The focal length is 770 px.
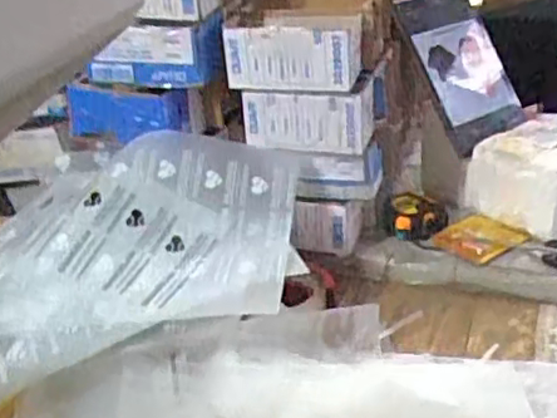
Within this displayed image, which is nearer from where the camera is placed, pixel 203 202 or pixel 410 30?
pixel 203 202

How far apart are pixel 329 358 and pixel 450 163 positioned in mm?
398

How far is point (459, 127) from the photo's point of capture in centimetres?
110.8

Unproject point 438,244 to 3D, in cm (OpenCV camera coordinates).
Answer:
(22.0, 4.8, 105.0)

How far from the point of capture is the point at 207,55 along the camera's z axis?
0.92 meters

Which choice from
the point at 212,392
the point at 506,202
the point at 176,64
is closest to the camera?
the point at 212,392

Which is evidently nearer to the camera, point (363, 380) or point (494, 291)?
point (363, 380)

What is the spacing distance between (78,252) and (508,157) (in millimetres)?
595

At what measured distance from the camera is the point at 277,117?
95.7 centimetres

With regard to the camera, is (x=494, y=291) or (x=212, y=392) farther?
(x=494, y=291)

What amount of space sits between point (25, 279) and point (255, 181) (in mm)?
294

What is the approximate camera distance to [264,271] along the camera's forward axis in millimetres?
851

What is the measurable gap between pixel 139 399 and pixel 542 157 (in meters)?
0.63

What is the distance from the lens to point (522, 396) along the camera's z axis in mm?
824

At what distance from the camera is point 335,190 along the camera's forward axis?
1.01 meters

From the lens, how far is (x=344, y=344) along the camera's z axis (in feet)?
2.87

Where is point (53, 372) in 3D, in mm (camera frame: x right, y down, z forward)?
(-230, 166, 787)

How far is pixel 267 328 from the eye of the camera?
2.818 feet

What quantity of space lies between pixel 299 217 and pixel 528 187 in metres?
0.32

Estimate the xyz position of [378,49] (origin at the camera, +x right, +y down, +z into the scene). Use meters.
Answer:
(0.131, -0.209, 1.005)

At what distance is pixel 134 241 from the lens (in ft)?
2.94

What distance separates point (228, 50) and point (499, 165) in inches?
16.40

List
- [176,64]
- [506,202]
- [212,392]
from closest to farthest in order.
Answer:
[212,392] → [176,64] → [506,202]
